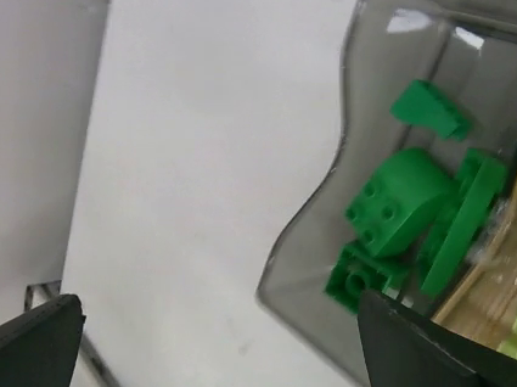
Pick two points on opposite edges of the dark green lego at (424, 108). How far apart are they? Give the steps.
Physical size ≈ 3.5 cm
Opposite edges: (402, 93), (466, 136)
Apparent size = sqrt((466 - 402)^2 + (136 - 93)^2) = 77 px
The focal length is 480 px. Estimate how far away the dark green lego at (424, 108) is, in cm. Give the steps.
Distance from the camera = focal length * physical size / apparent size = 480 * 3.5 / 77 = 21.8 cm
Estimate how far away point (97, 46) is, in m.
0.55
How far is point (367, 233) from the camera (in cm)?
24.1
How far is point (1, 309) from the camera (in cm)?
64.1
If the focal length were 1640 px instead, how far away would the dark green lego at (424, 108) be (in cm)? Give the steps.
Distance from the camera = focal length * physical size / apparent size = 1640 * 3.5 / 77 = 74.5 cm
